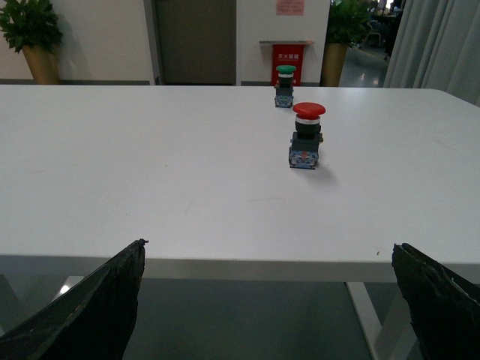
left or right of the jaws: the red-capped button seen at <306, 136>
right
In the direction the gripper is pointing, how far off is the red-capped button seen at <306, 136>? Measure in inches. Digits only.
10.0
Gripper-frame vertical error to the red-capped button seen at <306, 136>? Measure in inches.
down by 2.2
